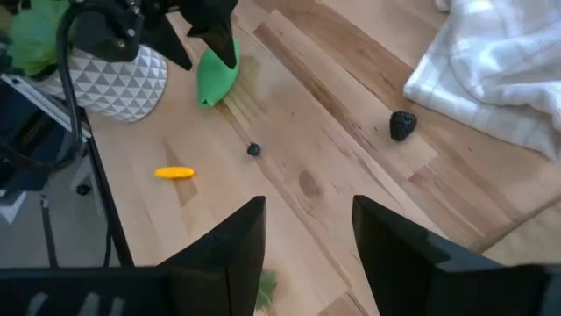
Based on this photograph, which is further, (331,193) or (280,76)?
(280,76)

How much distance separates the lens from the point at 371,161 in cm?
26.9

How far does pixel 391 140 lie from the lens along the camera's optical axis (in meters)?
0.266

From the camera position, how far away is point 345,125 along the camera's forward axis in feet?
0.952

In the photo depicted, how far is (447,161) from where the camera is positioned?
9.52 inches

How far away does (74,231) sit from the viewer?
72.23 inches

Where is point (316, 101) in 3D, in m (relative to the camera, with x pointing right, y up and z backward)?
(0.033, 0.063, -0.314)

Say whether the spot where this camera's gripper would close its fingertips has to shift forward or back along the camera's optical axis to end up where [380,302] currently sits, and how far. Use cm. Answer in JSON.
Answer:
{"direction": "back", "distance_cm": 2.7}

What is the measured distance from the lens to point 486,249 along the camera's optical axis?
0.216 meters

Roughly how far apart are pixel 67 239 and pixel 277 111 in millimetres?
2160

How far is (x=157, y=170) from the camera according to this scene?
1.223 ft

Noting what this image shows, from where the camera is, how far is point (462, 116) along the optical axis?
0.239 m

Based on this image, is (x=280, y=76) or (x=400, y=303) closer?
(x=400, y=303)

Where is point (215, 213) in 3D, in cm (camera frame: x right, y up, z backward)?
(-8.3, -6.5, -33.2)

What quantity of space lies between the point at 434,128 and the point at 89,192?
7.076 ft

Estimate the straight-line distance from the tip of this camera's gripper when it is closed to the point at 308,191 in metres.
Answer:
0.180

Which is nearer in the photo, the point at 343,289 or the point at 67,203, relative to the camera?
the point at 343,289

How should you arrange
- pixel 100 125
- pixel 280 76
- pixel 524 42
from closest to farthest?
1. pixel 524 42
2. pixel 280 76
3. pixel 100 125

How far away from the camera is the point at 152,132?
1.381 ft

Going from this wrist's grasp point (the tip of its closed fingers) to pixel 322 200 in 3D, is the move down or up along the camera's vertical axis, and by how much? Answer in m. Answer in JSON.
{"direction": "down", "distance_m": 0.023}

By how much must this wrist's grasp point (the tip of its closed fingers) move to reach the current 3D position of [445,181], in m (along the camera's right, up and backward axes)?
(0.125, -0.001, -0.129)

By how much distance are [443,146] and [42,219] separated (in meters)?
2.636

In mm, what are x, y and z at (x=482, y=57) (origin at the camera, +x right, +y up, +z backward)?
(162, 83, -232)

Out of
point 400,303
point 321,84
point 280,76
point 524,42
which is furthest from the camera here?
point 280,76

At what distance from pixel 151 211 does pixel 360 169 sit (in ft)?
0.918

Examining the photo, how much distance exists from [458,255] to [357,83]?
260mm

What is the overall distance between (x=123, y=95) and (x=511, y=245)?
45.2 centimetres
